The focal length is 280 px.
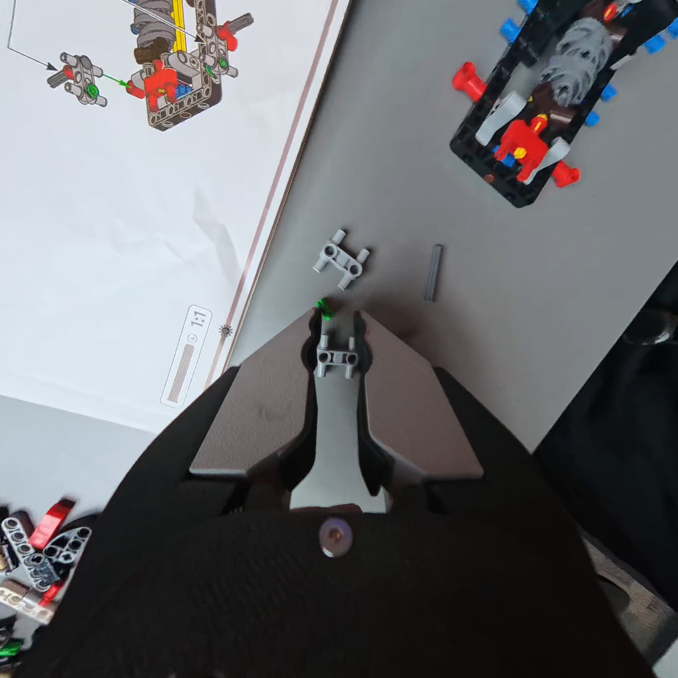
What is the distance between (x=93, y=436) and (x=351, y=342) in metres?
0.144

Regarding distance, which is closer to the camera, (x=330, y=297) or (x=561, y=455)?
(x=330, y=297)

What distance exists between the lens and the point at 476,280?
169 millimetres

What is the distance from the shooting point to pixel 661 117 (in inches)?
6.64

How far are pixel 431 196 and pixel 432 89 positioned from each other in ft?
0.164

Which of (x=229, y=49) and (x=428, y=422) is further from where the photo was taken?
(x=229, y=49)

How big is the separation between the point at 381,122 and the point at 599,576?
0.418m

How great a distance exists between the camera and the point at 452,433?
7.3 centimetres

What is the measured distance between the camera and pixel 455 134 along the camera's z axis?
151mm

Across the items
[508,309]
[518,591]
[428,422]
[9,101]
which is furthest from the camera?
[508,309]

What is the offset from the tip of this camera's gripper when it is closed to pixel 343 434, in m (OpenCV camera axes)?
(0.003, 0.074, 0.022)

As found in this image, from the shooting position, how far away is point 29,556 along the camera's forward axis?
14.8 centimetres

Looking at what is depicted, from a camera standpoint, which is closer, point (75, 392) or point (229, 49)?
point (229, 49)

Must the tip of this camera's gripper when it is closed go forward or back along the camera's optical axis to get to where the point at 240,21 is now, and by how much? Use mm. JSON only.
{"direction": "back", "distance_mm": 35}

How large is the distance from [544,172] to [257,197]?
0.500 ft

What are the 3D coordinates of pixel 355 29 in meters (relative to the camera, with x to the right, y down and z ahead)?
(0.008, -0.145, 0.134)

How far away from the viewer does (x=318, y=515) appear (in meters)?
0.053

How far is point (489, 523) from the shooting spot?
0.181ft

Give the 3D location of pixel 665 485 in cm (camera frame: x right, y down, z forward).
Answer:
(24.3, 10.9, 21.2)

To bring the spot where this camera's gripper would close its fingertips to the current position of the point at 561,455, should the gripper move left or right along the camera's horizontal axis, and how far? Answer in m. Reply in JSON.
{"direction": "right", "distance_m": 0.222}

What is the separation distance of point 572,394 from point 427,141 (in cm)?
19.0

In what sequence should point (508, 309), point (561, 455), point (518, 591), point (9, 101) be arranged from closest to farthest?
1. point (518, 591)
2. point (9, 101)
3. point (508, 309)
4. point (561, 455)

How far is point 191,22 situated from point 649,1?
7.49 inches

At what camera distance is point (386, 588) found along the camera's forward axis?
0.044 metres

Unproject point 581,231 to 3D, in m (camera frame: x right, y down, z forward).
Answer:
(0.149, -0.066, 0.175)

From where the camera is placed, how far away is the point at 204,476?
0.064 m

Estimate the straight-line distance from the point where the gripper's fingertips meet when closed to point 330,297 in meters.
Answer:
0.010
